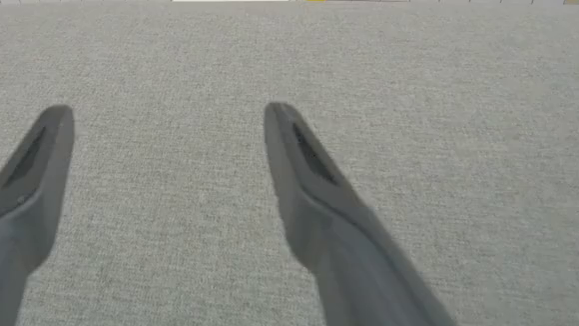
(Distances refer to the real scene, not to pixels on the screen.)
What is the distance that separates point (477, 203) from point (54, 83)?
25.8 cm

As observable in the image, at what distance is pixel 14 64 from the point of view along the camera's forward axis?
1.092 ft

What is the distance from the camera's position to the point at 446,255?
230 millimetres

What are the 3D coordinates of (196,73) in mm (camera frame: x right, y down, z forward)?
(-61, -59, 323)

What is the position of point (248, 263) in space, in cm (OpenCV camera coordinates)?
(-1.8, 4.2, 22.0)

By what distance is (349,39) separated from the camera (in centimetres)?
36.6

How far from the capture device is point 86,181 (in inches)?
9.69

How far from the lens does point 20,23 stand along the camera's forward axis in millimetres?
388

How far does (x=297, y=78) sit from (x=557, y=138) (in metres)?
0.136

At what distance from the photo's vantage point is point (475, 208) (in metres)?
0.250

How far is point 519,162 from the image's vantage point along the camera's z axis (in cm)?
27.4

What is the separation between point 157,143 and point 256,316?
0.112 m

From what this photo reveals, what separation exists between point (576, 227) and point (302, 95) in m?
0.141

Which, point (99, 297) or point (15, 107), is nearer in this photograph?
point (99, 297)

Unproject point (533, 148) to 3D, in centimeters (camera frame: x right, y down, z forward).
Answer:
(11.7, -0.9, 28.3)

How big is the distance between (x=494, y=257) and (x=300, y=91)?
134 mm

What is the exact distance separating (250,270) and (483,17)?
28.4cm

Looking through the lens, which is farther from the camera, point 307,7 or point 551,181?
point 307,7

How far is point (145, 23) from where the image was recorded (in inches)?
15.07

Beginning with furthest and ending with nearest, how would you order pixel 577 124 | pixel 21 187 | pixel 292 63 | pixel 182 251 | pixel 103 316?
1. pixel 292 63
2. pixel 577 124
3. pixel 182 251
4. pixel 103 316
5. pixel 21 187

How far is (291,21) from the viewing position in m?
0.391

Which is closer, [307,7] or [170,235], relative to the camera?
[170,235]

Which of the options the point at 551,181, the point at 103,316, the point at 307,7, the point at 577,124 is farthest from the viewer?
the point at 307,7
